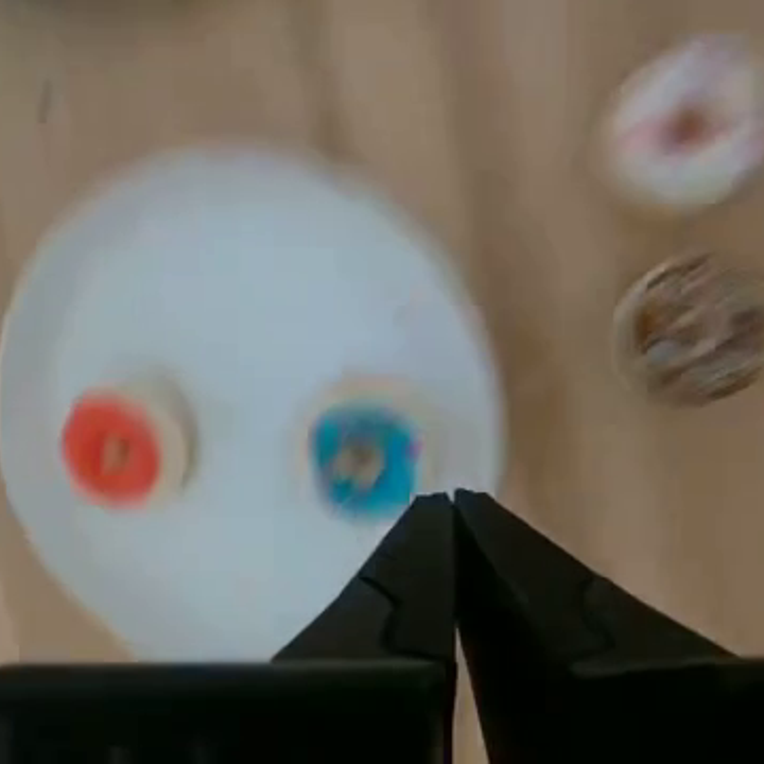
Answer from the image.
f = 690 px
> More than 0.9 in wide: is that true of the tiny blue donut at (361, 461)?
A. Yes B. No
A
> Before the grasp: does the brown sprinkled donut at (692, 325) fit within a 1 in grip aperture?
A. Yes B. No
B
